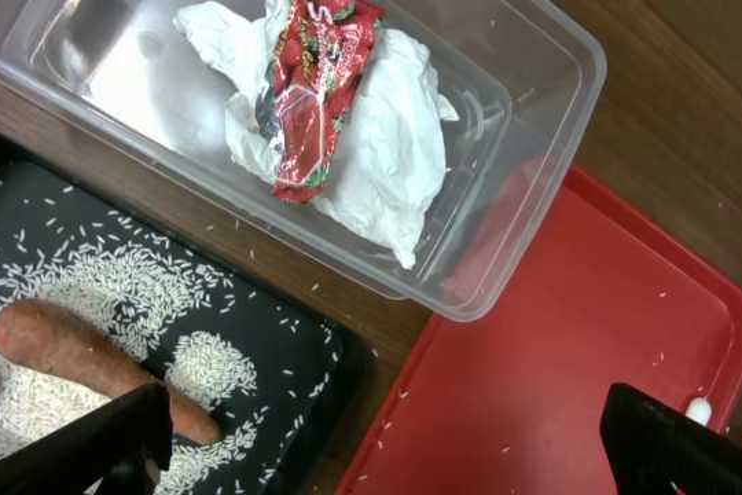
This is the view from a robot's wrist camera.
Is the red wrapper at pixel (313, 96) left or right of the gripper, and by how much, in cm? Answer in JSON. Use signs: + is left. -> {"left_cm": 4.7}
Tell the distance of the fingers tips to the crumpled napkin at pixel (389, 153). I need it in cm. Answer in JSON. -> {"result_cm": 22.9}
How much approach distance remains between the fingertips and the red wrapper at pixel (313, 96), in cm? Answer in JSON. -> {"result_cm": 22.1}
